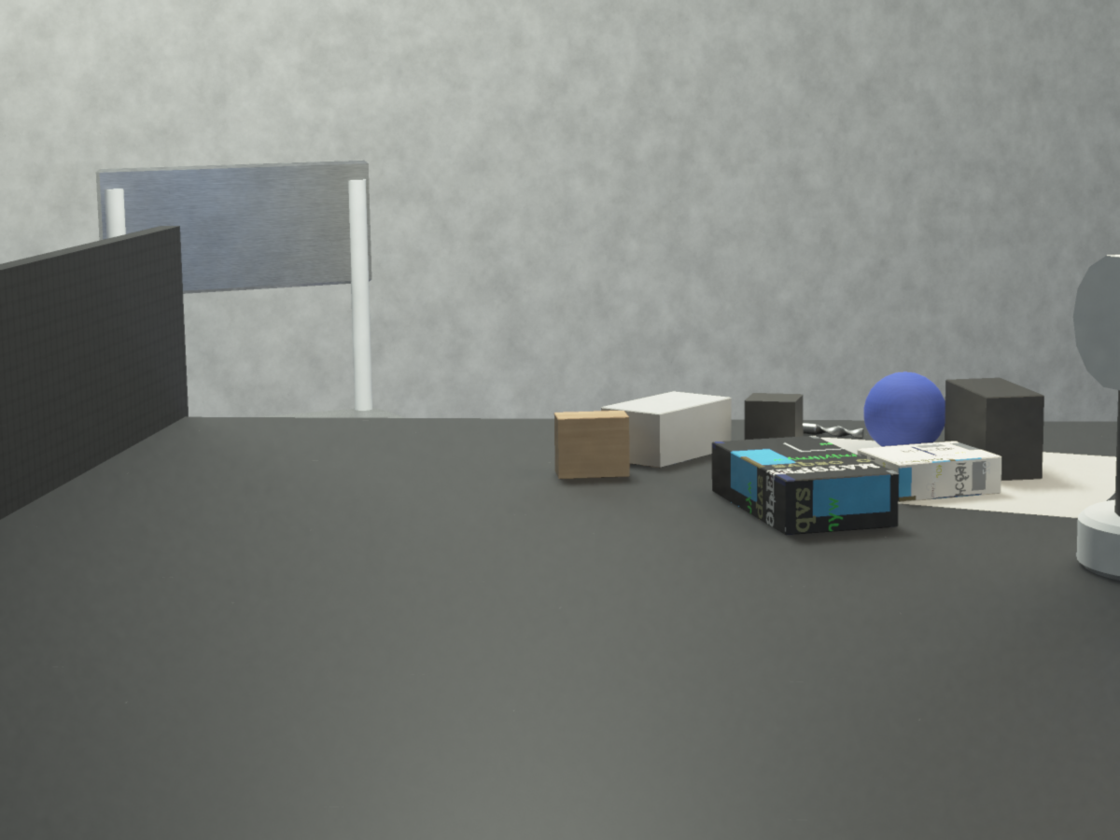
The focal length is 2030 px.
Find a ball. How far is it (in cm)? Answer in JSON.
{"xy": [904, 411], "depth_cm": 170.3}
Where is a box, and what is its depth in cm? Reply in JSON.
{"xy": [998, 423], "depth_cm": 161.2}
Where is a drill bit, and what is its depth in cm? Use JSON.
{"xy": [832, 430], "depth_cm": 183.2}
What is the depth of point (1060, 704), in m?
1.050
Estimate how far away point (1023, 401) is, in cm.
161.2
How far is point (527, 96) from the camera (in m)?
4.234
